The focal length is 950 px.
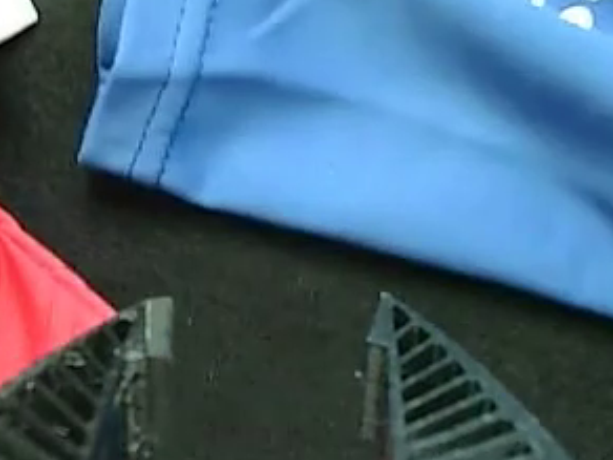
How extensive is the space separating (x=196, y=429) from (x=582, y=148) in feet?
0.323

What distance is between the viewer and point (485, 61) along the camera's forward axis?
0.631 ft

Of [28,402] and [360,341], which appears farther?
[360,341]

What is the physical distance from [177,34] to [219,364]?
69 mm

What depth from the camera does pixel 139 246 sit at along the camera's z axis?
199 millimetres

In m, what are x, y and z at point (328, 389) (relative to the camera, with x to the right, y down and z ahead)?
(0.005, 0.033, 0.203)

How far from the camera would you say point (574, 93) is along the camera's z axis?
19.0 centimetres

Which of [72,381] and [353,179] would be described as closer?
[72,381]

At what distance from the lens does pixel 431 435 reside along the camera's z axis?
105 mm

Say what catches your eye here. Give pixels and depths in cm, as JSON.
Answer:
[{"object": "table", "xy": [231, 257], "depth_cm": 20.0}]

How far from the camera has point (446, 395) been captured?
113mm

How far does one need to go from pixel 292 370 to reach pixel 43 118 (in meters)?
0.075

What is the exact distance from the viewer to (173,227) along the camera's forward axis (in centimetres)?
19.9

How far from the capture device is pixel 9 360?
19.8cm

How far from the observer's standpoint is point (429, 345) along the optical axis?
124 millimetres

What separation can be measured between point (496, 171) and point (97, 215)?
83mm

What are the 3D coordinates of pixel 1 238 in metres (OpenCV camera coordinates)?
(-0.062, 0.002, 0.190)
